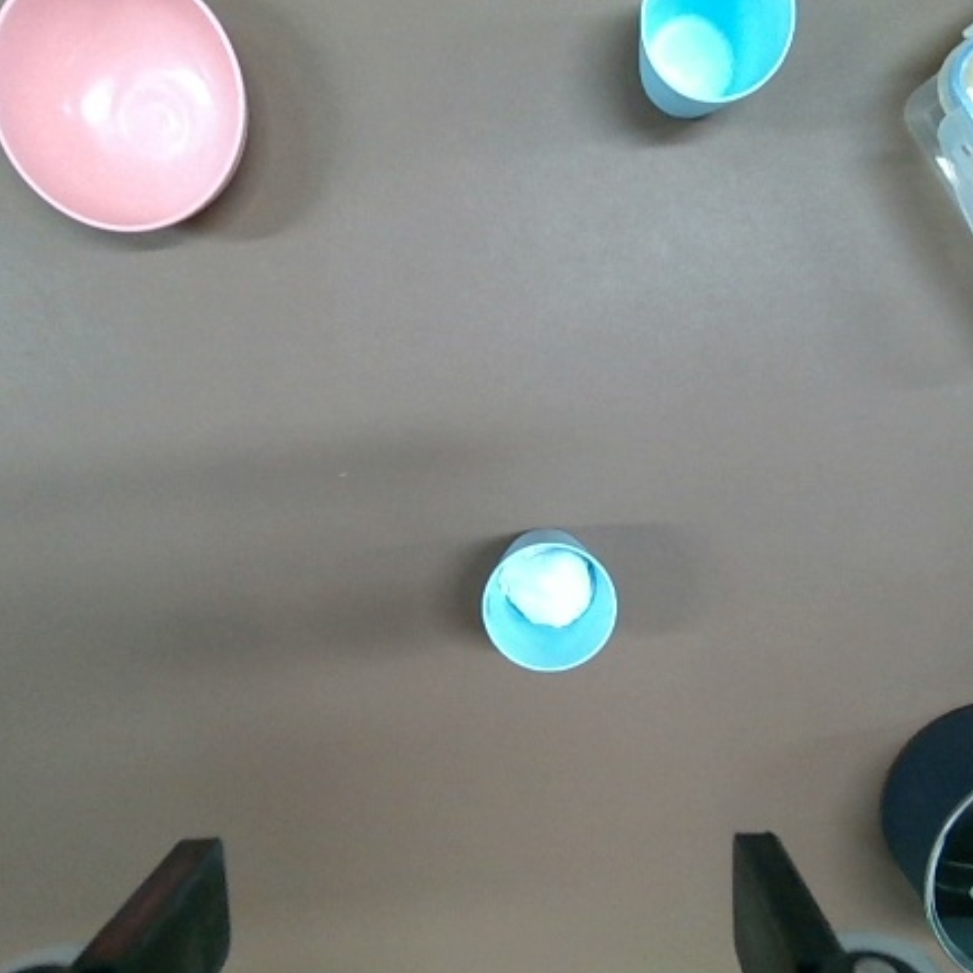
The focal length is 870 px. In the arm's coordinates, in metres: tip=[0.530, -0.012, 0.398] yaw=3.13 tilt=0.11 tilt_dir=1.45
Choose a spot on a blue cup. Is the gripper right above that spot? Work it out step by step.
Blue cup: at (542, 646)
Spot straight below the gripper: (524, 485)
Offset right in the image ≈ 0.011 m
Offset up in the image ≈ -0.096 m
Image right, in the arm's axes = (cos(yaw), sin(yaw)) = (cos(3.13), sin(3.13)) = (-1.000, 0.012)
Image up, in the arm's axes = (-sin(yaw), cos(yaw)) = (-0.012, -1.000)
Move = offset right × image right + offset up × image up = 0.011 × (-1.000, 0.012) + (-0.096) × (-0.012, -1.000) = (-0.010, 0.096) m
Goal = tip + move = (0.530, -0.012) + (-0.010, 0.096) = (0.520, 0.084) m
Distance to move = √((-0.010)² + 0.096²) = 0.097 m
Lined up (within 0.02 m)? 0.097 ≥ 0.02, so no
